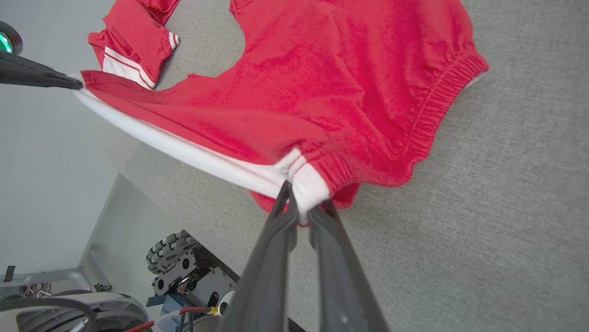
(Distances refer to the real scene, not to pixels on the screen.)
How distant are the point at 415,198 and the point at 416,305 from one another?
0.249 feet

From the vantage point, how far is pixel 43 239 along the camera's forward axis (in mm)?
843

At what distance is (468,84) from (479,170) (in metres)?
0.065

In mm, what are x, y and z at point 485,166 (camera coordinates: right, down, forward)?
(132, 0, 153)

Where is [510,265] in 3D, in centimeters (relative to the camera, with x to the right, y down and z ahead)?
(13.7, 6.3, 13.7)

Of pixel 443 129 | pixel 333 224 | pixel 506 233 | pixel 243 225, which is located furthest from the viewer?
pixel 243 225

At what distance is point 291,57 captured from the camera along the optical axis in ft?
0.783

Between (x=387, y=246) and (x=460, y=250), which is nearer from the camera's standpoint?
(x=460, y=250)

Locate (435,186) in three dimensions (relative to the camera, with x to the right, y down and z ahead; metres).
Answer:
(0.103, 0.016, 0.164)

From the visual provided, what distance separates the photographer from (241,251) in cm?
24.5

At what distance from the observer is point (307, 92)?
0.730 feet

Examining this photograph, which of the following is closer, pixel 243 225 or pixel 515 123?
pixel 515 123

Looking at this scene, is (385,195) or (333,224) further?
(385,195)

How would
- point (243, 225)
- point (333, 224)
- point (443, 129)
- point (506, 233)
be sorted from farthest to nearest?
point (243, 225), point (443, 129), point (506, 233), point (333, 224)

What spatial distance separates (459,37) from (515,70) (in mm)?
47

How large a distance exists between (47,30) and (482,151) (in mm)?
1123

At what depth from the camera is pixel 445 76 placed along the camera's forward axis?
15.9 centimetres

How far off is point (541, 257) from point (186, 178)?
35.0 centimetres

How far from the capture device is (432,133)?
165 millimetres

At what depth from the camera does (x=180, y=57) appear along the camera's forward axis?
0.375 meters

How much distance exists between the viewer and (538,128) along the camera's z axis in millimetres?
143

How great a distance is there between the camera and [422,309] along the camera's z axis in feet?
0.518

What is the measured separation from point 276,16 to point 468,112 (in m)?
0.218
